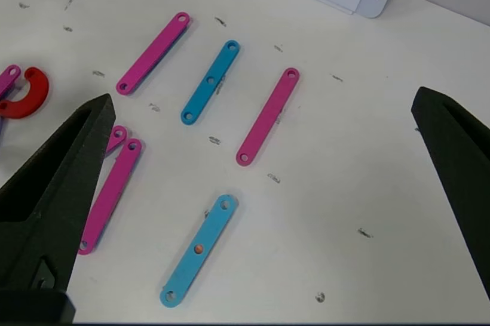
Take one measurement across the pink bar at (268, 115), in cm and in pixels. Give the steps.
Physical span ≈ 13.1 cm
Edges: (240, 165), (295, 68)
Span in the image = √((295 − 240)² + (165 − 68)²) = 112 px
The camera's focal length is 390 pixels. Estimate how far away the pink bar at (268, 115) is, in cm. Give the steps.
Distance = focal length × physical span ÷ span in the image = 390 × 13.1 ÷ 112 = 45.6 cm
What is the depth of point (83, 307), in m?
0.380
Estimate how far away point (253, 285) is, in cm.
37.4
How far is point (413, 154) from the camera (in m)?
0.409
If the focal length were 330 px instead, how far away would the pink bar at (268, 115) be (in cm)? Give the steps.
Distance = focal length × physical span ÷ span in the image = 330 × 13.1 ÷ 112 = 38.6 cm
